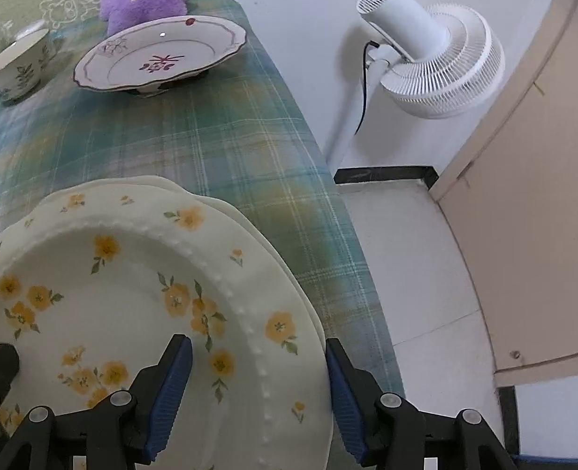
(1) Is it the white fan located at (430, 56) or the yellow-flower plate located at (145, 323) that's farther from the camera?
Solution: the white fan
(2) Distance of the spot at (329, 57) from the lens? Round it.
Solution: 60 cm
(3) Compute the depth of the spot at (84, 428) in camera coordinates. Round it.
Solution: 5 cm
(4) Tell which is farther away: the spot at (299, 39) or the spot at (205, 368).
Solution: the spot at (299, 39)
